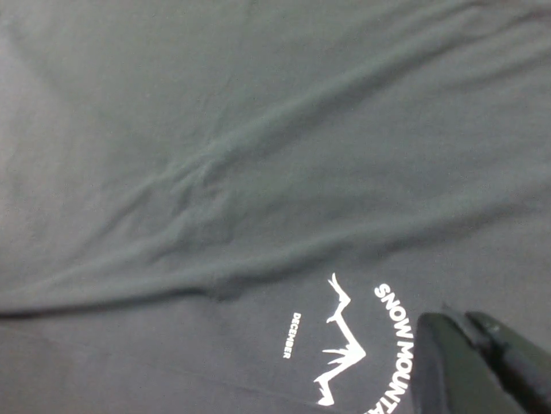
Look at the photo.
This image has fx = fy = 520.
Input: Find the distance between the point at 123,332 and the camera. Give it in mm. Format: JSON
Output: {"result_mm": 334}
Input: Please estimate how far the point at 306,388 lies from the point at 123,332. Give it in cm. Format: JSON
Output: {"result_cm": 12.3}
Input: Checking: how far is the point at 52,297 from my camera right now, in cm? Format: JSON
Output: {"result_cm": 35.5}
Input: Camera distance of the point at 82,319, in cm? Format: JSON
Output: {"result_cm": 34.4}
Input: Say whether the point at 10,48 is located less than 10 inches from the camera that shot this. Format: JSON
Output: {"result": false}
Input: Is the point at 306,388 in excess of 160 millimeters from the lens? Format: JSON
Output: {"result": true}
